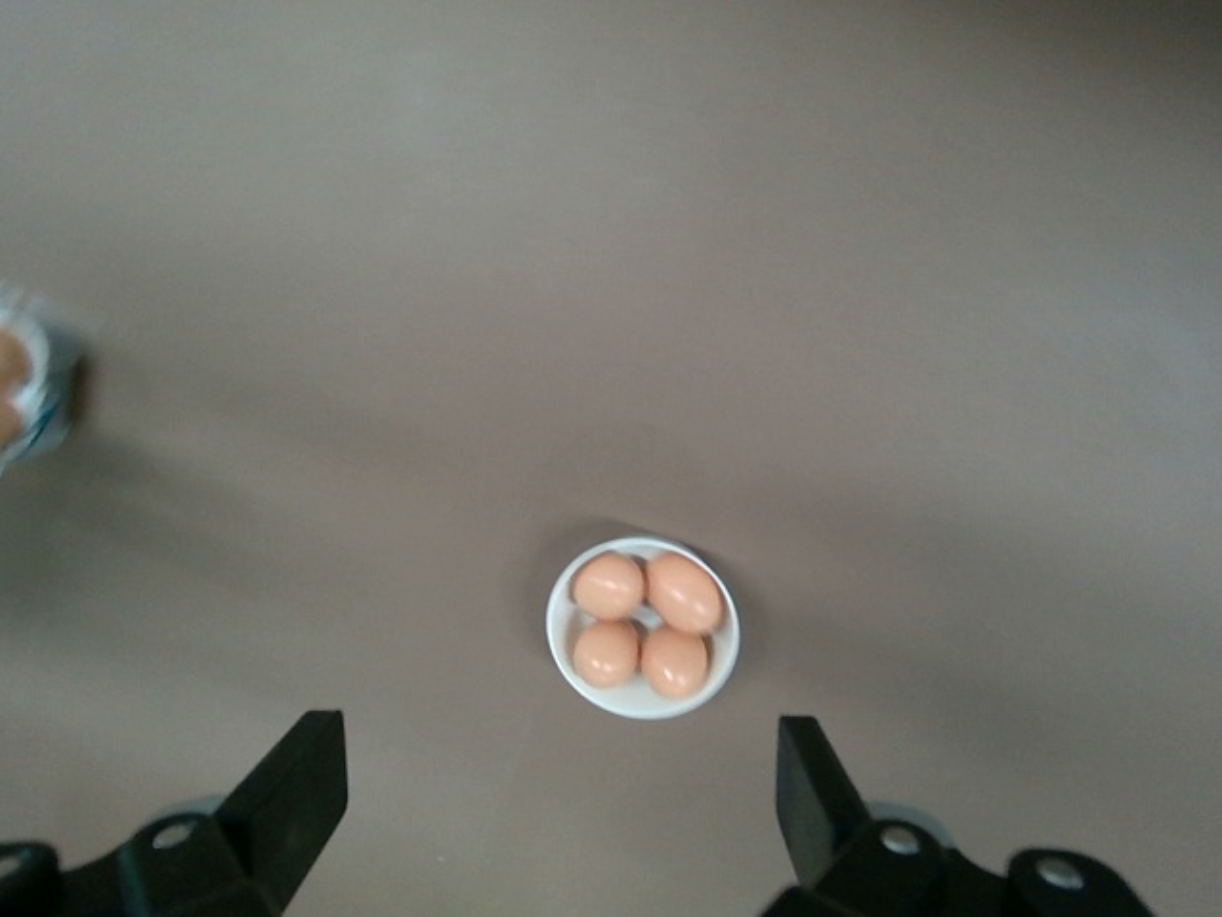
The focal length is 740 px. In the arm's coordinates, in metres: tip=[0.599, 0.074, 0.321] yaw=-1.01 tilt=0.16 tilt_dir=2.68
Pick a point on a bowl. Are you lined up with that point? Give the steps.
Bowl: pixel (564, 652)
Going straight down, the gripper lands at: (661, 457)
Gap right in the picture ≈ -0.058 m
Gap up in the picture ≈ -0.118 m
Picture right, in the arm's axes = (cos(yaw), sin(yaw)) = (cos(-1.01), sin(-1.01)) = (0.532, -0.847)
Picture up, in the arm's axes = (-sin(yaw), cos(yaw)) = (0.847, 0.532)
Move = gap right · picture right + gap up · picture up = -0.058 · (0.532, -0.847) + (-0.118) · (0.847, 0.532) = (-0.131, -0.014) m
Target = tip + move = (0.599, 0.074) + (-0.131, -0.014) = (0.468, 0.060) m
Length of the move = √((-0.131)² + (-0.014)²) = 0.132 m
Lined up (within 0.02 m)? 0.132 ≥ 0.02, so no
